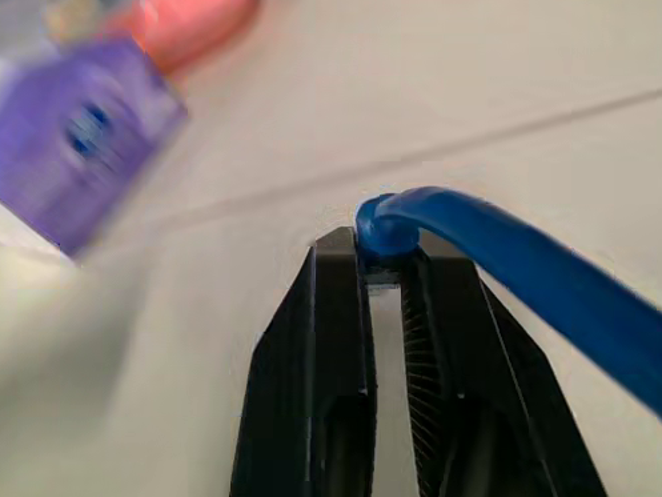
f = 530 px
- Could you figure out which of the spot at pixel (466, 287) and the spot at pixel (73, 164) is farther away? Format: JSON
- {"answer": "spot at pixel (73, 164)"}
- please estimate depth for the spot at pixel (184, 157)
Answer in cm. Format: JSON
- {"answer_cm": 27.5}
- Tell me the distance from the camera to the spot at pixel (63, 293). Answer in cm. Format: JSON
- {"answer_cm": 24.9}
- does the camera sit more than 19 cm from the spot at pixel (193, 115)
Format: JSON
- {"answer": true}
- Distance of the spot at pixel (412, 143) from the lens? Answer in cm. Format: JSON
- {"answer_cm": 21.0}
- What's the z-distance of the spot at pixel (99, 245) from the camera? Answer in cm. Format: JSON
- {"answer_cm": 26.0}
